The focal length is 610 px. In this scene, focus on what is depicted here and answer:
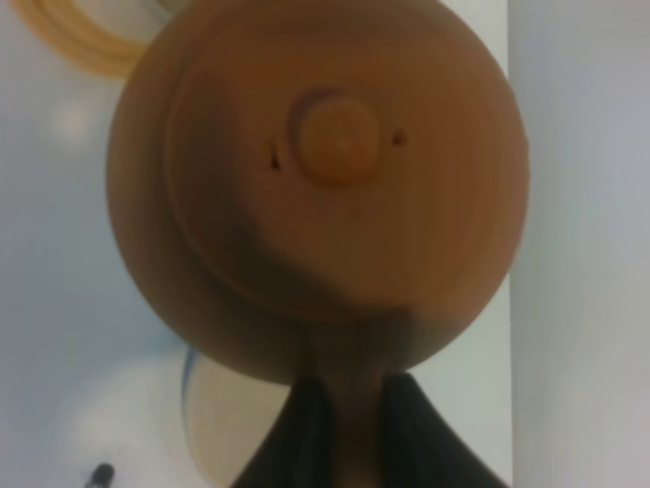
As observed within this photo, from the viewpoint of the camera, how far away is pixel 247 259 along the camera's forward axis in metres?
0.126

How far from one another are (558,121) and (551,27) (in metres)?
0.058

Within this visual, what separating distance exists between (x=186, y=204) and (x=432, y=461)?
0.074m

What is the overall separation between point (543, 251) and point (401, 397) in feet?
1.205

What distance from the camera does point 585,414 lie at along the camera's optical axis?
0.468 m

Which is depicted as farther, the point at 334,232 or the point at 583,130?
the point at 583,130

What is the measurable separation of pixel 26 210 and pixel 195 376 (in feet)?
0.279

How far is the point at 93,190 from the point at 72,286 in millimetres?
29

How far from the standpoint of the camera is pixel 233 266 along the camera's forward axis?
0.126 m

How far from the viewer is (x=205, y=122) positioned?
129mm

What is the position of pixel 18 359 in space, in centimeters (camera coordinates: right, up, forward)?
(-8.8, -3.2, 17.9)

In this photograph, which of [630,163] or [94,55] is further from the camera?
[630,163]

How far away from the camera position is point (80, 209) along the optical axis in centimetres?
18.3

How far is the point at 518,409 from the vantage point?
478mm

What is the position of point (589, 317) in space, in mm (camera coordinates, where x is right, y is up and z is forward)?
(186, -49, 430)

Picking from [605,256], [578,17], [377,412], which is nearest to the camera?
[377,412]

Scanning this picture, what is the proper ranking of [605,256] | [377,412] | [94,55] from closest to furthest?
1. [377,412]
2. [94,55]
3. [605,256]

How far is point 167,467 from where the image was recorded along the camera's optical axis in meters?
0.227

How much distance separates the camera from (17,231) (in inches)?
6.74

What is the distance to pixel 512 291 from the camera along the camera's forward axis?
17.58 inches

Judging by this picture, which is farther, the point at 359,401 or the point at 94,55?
the point at 94,55

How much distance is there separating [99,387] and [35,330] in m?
0.031

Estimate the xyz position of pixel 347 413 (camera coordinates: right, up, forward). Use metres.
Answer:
(0.004, -0.028, 0.104)
